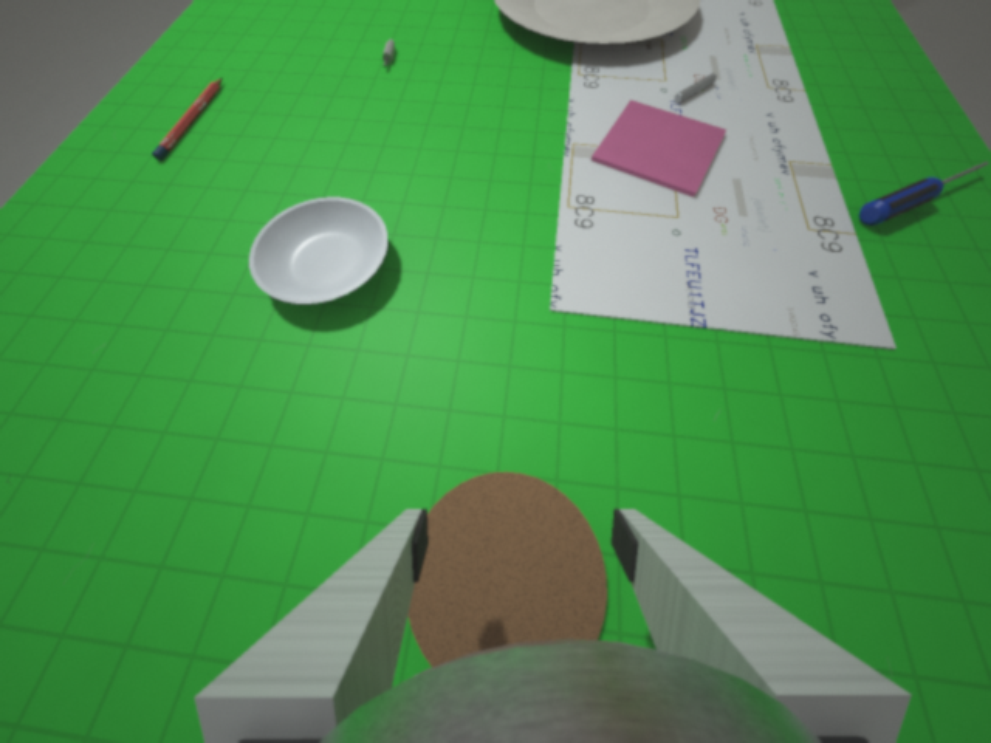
Camera view: the tile left or right of the gripper? right
Sideways, where's the driver bit at x=696, y=89 compared to the fingertips, in cm? 17.7 to the right
What side-to-side motion aligns the claw with the screwdriver at x=906, y=198, in cm? 28.7 to the right
Move the end effector until it points at the coaster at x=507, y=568 — how far in each direction, sideways and vertical, in cm? 0.3 to the left and 5.1 down
